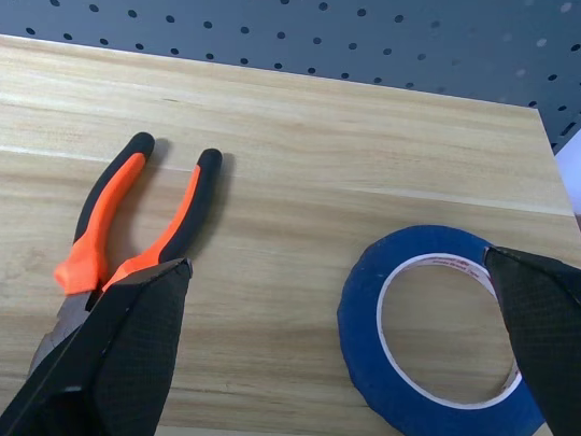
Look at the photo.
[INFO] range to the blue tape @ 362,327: 18.3 cm
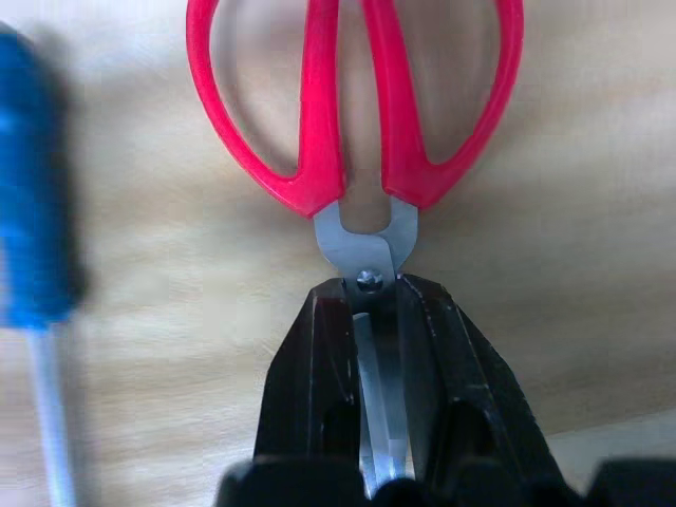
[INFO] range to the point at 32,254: 11.5 cm
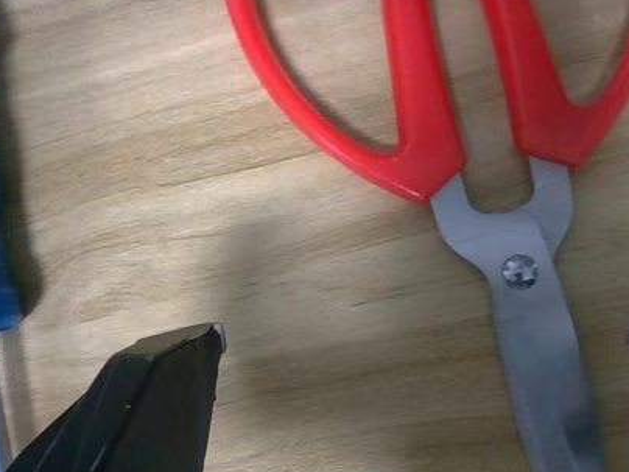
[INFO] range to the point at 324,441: 11.8 cm
